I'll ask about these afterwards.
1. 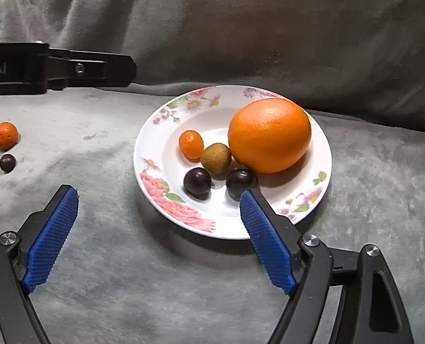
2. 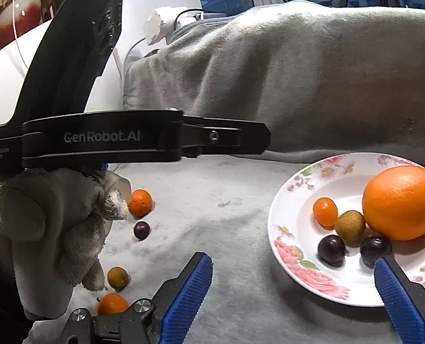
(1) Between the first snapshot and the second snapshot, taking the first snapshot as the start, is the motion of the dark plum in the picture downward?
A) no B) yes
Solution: B
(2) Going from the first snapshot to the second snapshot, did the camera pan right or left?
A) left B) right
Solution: A
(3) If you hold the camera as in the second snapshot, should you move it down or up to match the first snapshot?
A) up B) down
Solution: B
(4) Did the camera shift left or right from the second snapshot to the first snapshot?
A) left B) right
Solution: B
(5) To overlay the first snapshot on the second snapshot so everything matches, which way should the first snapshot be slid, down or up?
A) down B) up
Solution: A
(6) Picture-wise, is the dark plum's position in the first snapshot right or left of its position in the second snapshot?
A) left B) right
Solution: A
